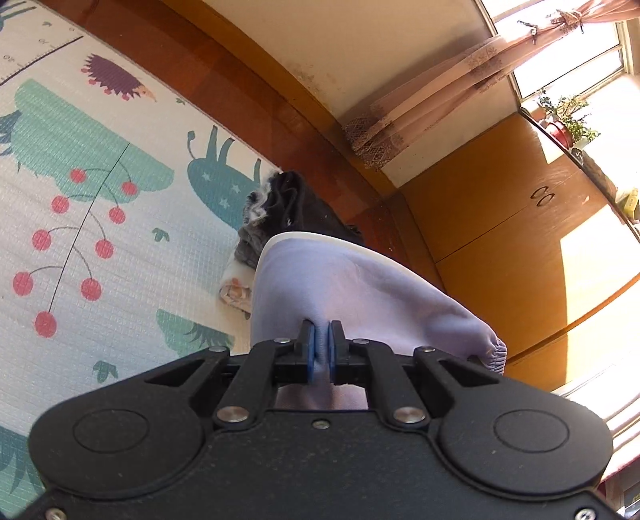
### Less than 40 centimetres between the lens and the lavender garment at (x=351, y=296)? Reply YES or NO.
YES

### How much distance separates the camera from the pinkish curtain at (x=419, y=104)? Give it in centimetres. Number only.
111.4

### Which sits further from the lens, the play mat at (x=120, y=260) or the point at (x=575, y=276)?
point at (x=575, y=276)

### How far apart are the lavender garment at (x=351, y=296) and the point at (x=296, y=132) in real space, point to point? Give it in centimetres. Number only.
100.9

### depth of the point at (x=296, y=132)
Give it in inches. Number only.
41.0

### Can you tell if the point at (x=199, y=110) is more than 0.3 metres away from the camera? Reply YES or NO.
YES

